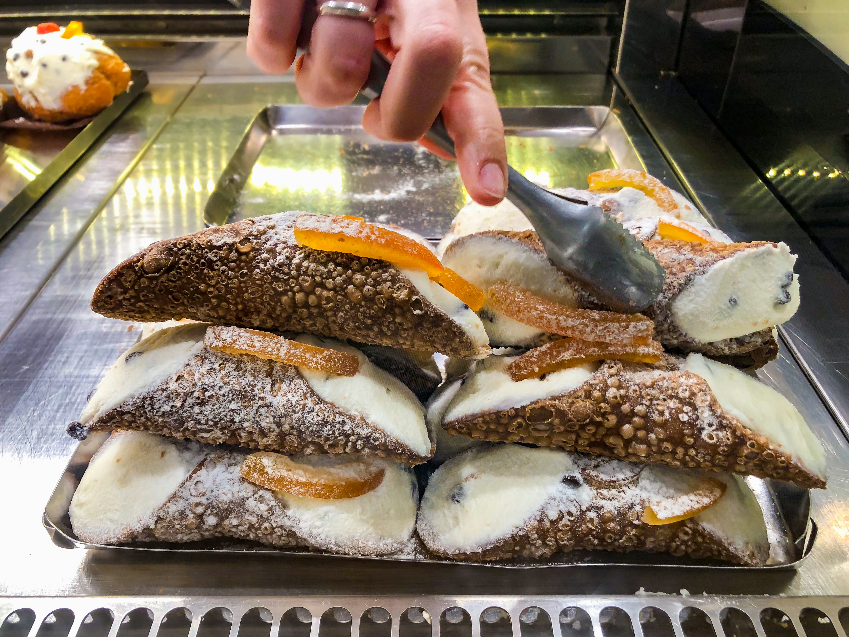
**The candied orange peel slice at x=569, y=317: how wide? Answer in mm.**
10 millimeters

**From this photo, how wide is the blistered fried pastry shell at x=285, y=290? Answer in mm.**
43 millimeters

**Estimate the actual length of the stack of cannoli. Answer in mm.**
261 millimeters

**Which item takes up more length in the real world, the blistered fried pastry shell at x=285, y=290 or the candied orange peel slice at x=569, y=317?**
The blistered fried pastry shell

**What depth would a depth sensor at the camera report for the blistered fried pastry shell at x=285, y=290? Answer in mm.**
250 millimeters

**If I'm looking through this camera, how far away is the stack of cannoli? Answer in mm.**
248 millimeters

